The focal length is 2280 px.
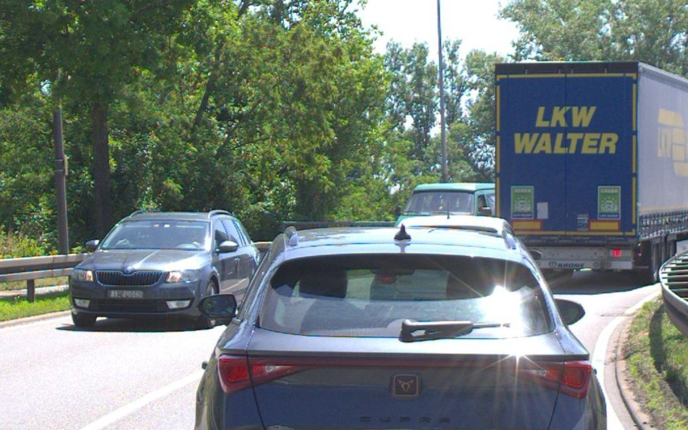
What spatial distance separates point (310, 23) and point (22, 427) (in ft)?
149

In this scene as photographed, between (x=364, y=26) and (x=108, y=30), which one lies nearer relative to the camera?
(x=108, y=30)

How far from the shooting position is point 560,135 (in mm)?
40457

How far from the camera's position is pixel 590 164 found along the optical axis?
40333mm

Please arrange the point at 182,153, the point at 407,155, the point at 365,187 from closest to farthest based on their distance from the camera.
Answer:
the point at 182,153 → the point at 365,187 → the point at 407,155

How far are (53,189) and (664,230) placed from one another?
15639mm

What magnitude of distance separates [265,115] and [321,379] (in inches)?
1804

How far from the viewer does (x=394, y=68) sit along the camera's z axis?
196ft

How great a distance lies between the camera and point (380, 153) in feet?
224

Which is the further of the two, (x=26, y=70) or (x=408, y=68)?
(x=408, y=68)

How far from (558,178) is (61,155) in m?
13.9

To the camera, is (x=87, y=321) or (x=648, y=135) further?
(x=648, y=135)

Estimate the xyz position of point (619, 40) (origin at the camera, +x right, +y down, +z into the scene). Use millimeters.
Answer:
(4821, -3037, 40109)

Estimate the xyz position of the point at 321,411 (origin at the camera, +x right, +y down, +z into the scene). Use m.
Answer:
(-0.09, 0.74, 8.68)

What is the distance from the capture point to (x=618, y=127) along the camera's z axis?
132 ft

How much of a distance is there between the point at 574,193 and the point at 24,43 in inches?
396

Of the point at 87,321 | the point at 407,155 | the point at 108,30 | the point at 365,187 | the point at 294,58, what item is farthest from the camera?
the point at 407,155

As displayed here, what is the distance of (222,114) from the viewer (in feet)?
177

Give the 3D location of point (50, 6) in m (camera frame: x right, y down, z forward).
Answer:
(-4.56, -3.21, 35.22)

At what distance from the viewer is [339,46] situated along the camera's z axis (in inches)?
2092

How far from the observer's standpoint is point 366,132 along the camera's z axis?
58.9 metres

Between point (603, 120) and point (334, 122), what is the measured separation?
1445 cm

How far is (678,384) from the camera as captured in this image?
59.2ft
